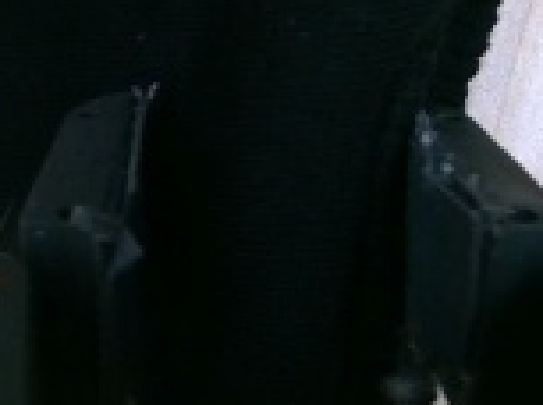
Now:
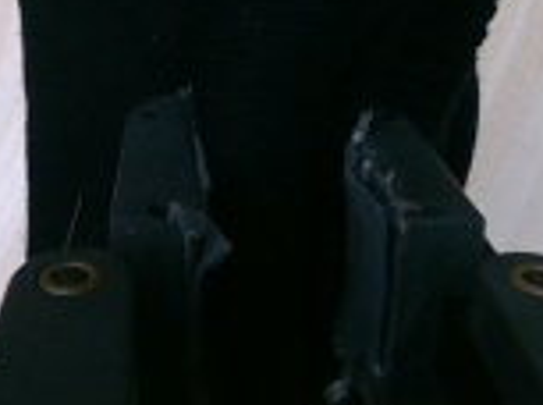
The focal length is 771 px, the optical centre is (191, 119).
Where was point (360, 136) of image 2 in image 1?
on the gripper
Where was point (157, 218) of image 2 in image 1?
on the gripper
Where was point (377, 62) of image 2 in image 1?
on the gripper
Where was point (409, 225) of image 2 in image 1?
on the gripper
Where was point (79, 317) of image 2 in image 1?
on the gripper
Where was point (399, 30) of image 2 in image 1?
on the gripper
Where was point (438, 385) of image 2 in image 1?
on the gripper
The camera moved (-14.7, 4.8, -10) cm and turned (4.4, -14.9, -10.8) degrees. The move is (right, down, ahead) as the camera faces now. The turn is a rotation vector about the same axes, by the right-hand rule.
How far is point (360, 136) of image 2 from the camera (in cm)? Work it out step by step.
Match in image 1: it moves with the camera, so can't triangulate
Depth by eye ≈ 9.2 cm
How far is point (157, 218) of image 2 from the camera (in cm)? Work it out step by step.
Match in image 1: it moves with the camera, so can't triangulate
Depth by eye ≈ 8.0 cm
